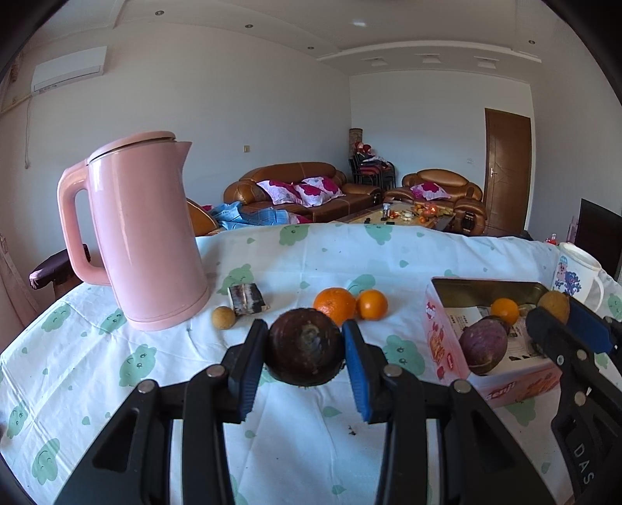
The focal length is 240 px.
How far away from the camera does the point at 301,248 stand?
359mm

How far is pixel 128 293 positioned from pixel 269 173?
2.74 m

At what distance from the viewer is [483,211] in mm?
2497

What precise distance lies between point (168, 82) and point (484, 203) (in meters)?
4.87

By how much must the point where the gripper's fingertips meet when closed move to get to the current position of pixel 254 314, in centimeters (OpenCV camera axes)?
(-6.0, 2.4, 14.9)

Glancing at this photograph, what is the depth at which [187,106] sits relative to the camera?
74.57 inches

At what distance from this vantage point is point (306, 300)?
303mm

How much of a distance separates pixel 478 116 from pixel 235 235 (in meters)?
4.54

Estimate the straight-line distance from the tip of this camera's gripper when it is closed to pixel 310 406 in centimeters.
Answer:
8.4

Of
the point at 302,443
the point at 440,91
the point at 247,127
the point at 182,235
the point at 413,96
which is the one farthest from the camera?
the point at 413,96

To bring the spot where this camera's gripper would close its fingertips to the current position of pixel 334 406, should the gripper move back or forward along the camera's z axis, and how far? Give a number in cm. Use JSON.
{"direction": "forward", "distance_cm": 3.3}

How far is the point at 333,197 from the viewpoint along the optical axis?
2917 mm

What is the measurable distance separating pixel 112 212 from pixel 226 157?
8.750ft

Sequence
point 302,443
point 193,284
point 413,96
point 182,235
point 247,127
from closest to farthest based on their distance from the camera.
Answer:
point 302,443 < point 182,235 < point 193,284 < point 247,127 < point 413,96

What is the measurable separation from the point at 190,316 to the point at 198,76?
285.9 centimetres

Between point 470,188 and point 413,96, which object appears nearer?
point 470,188

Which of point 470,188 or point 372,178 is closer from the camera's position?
point 470,188

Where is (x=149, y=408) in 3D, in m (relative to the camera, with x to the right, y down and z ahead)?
(-0.048, 0.044, 0.052)

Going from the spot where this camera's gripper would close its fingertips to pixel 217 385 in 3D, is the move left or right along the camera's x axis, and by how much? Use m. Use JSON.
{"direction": "left", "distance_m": 0.029}

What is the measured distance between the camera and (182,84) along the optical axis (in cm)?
173.5

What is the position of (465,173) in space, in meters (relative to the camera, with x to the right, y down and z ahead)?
(2.772, -1.596, 3.177)

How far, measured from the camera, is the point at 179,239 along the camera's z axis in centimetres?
25.7

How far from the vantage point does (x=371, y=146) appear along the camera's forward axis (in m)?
4.07

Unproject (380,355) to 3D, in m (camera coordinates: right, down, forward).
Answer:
(0.032, 0.038, 0.091)

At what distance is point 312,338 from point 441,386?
0.06m

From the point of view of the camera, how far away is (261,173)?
263.8cm

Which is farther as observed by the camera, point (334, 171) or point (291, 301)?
point (334, 171)
